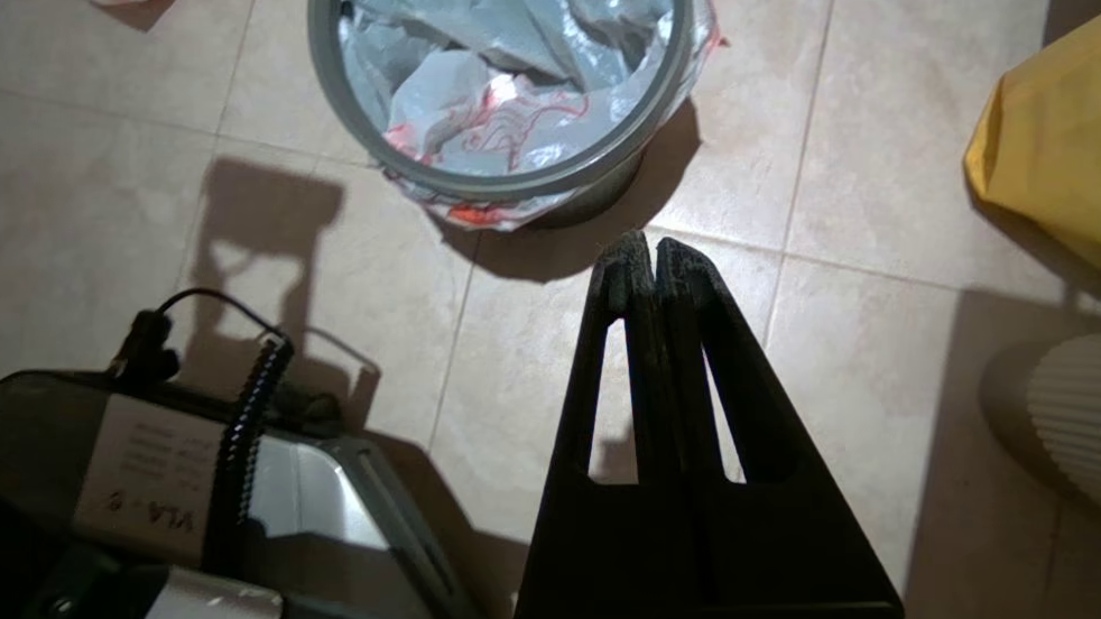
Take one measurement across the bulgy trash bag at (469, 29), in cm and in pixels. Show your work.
Real span ≈ 23.0 cm
Endpoints: (340, 29), (672, 29)
Apparent span = 672 - 340 = 332 px
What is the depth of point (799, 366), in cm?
71.1
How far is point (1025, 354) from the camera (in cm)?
65.2
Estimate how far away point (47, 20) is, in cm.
79.6
